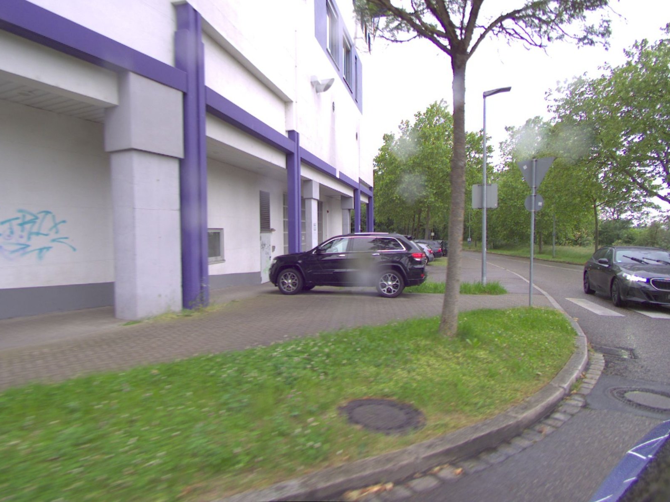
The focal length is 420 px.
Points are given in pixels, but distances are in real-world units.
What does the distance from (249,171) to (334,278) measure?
6810 mm

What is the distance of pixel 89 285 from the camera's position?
8659 millimetres

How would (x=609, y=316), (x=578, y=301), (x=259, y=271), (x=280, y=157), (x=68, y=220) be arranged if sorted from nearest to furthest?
(x=68, y=220) < (x=609, y=316) < (x=578, y=301) < (x=280, y=157) < (x=259, y=271)

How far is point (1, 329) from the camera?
6180 millimetres

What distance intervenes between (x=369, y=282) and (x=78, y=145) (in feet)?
25.4

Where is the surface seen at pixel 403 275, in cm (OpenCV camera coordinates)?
(189, 65, 1167)

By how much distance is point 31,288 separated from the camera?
7588mm

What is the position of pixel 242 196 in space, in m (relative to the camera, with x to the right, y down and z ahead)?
(-3.56, -2.01, 15.78)

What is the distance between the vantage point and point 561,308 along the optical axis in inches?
374

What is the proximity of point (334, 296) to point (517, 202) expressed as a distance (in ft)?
137

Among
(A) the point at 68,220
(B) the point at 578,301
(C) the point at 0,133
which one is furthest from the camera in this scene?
(B) the point at 578,301

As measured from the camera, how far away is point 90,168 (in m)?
8.67

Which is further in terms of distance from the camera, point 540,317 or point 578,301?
point 578,301

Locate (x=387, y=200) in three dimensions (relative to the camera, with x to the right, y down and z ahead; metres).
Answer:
(5.15, -4.79, 41.12)

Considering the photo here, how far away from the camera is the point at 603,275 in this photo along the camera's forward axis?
40.4 ft

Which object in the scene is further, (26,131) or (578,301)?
(578,301)

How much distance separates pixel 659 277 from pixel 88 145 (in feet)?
43.1

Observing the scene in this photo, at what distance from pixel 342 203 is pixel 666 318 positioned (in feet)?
69.0

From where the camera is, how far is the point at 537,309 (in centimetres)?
852

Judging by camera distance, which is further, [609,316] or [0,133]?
[609,316]

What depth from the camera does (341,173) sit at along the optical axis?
22.8 metres

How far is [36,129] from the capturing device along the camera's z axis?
7.64 meters

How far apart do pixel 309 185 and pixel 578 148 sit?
20.4m
